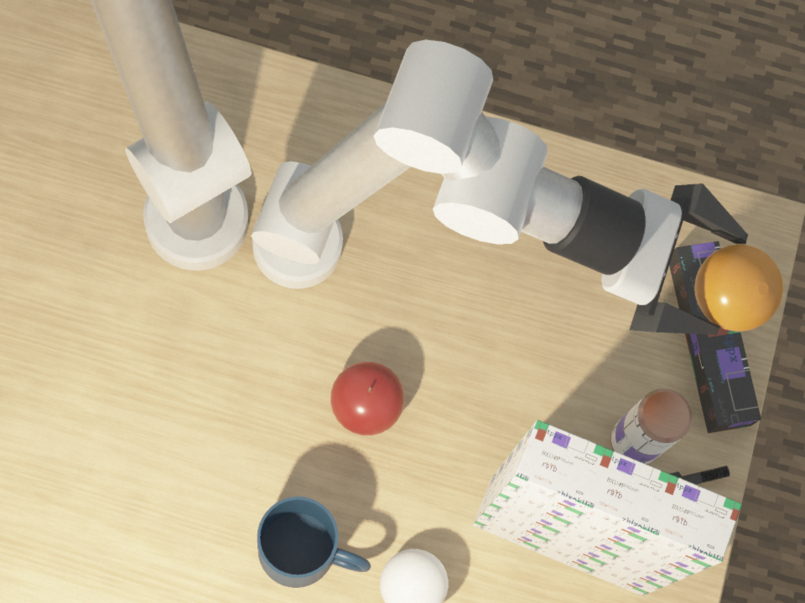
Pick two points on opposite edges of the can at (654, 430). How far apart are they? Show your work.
True size ≈ 5.0 cm
Opposite edges: (633, 408), (670, 446)
Size in pixels = sqrt((670 - 633)^2 + (446 - 408)^2) = 53 px
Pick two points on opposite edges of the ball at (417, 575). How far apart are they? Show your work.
True size ≈ 6.3 cm
Opposite edges: (381, 575), (446, 575)
Size in pixels = 446 - 381 = 65 px
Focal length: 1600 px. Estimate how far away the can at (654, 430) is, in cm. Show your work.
Distance from the camera = focal length * true size / size in pixels = 1600 * 5.0 / 53 = 150.9 cm
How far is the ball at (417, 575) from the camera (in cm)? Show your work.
Distance from the camera = focal length * true size / size in pixels = 1600 * 6.3 / 65 = 155.1 cm
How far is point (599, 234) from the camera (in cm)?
127.2
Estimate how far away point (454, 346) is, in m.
1.659
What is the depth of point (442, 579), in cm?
153.8
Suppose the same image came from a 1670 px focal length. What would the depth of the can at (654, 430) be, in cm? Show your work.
Distance from the camera = focal length * true size / size in pixels = 1670 * 5.0 / 53 = 157.5 cm
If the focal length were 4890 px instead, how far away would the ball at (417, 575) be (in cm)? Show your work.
Distance from the camera = focal length * true size / size in pixels = 4890 * 6.3 / 65 = 474.0 cm
